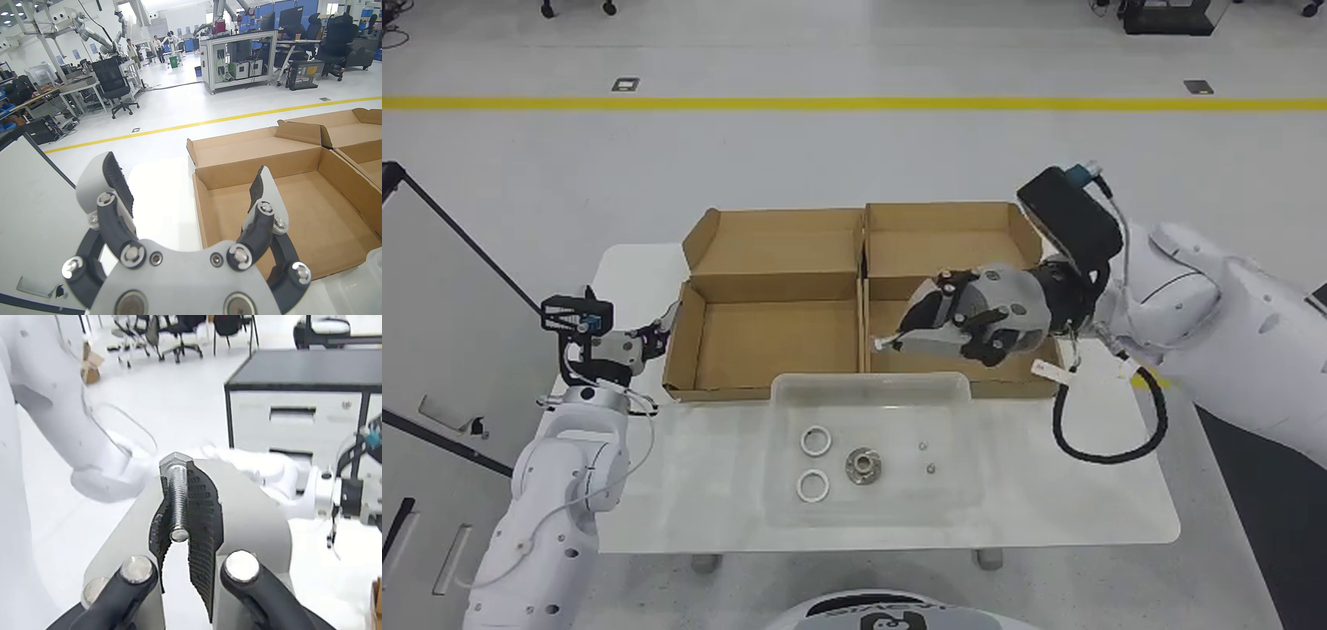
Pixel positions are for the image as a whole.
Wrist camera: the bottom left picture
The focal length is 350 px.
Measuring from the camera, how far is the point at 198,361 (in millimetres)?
4414

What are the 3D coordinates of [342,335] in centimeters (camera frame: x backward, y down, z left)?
(-303.7, -124.6, -134.7)

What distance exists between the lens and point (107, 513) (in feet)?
6.53

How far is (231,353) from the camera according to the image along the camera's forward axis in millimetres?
4450

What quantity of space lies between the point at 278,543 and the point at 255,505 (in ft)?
0.04

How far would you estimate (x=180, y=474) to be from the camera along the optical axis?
0.13m

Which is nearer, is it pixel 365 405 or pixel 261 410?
pixel 365 405

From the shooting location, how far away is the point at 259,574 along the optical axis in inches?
3.29

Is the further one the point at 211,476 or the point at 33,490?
the point at 33,490

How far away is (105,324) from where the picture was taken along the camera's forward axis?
5.58 meters

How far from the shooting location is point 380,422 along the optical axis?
41.7 centimetres

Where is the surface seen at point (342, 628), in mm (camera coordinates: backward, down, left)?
(-523, 251, -238)

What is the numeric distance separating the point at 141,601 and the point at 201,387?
357.6 centimetres

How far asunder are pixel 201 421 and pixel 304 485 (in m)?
2.42

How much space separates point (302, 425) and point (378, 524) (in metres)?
0.53

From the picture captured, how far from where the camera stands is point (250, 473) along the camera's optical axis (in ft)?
1.64

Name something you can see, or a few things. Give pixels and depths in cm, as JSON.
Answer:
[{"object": "bolt", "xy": [177, 492], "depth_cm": 12.6}]

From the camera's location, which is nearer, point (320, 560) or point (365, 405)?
point (320, 560)
